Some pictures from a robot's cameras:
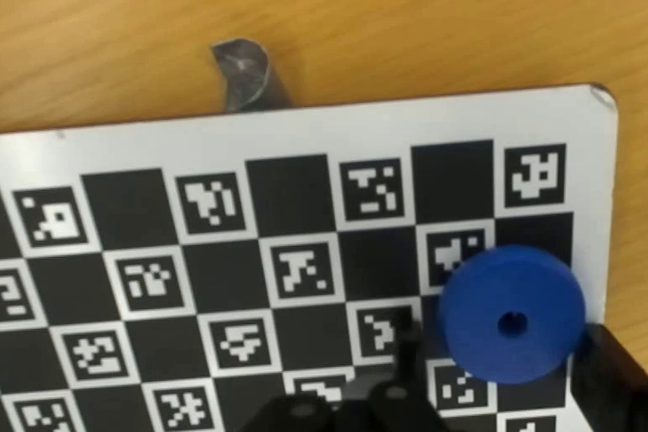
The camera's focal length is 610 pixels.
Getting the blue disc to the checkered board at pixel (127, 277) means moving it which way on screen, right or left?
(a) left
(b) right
a
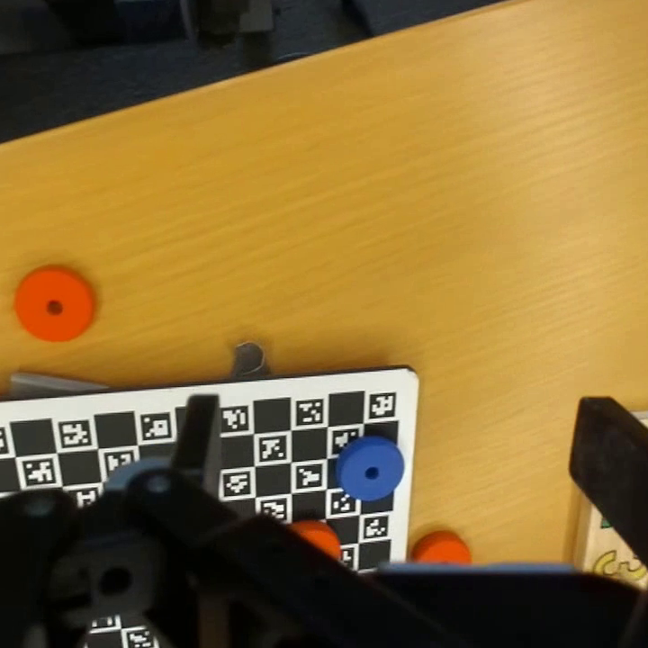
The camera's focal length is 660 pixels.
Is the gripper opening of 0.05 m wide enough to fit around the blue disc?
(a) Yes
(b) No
a
